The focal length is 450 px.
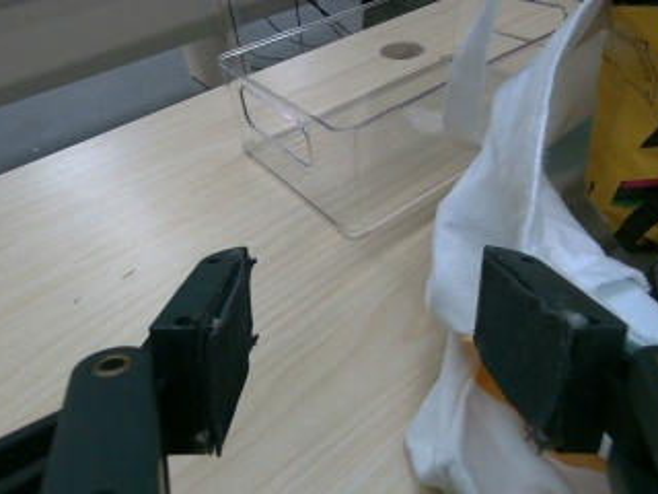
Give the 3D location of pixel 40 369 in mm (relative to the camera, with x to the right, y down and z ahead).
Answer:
(-153, 65, 235)

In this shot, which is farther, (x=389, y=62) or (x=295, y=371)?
(x=389, y=62)

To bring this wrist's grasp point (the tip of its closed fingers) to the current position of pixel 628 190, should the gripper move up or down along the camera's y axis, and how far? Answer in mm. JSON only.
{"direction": "up", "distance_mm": 33}

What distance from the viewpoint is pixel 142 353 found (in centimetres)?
7.2

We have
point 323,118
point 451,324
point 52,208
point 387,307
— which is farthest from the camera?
point 323,118

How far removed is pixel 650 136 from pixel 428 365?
0.444ft

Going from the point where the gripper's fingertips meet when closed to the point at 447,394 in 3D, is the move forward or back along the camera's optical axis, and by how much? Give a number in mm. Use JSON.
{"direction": "forward", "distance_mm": 73}

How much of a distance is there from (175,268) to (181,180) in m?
0.098

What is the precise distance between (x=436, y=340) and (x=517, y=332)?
0.497 feet

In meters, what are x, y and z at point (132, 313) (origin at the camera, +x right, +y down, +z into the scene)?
(-0.113, 0.038, 0.256)

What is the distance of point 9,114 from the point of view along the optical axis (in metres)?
1.875

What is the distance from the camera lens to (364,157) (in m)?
0.259

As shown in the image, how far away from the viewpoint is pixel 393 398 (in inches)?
8.11

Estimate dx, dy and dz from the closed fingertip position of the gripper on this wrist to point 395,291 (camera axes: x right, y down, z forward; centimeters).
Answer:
(2.8, 1.7, 13.7)

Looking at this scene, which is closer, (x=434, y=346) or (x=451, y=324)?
(x=451, y=324)

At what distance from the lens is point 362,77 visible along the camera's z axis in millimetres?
449

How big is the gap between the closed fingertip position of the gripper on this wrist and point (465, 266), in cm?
6.7

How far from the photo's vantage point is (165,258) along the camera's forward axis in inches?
11.31

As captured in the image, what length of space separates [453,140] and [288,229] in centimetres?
11.7

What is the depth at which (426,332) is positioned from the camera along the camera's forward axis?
0.230 meters

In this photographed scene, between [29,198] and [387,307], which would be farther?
[29,198]

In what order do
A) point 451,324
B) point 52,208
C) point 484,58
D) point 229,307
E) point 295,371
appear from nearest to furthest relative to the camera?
point 229,307
point 451,324
point 484,58
point 295,371
point 52,208

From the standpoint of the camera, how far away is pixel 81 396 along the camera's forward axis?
62 millimetres

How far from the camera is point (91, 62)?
1.314 m

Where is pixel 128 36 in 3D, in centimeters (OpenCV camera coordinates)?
(-60.3, -63.5, 133.9)

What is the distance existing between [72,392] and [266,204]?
25.9cm

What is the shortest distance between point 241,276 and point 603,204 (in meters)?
0.193
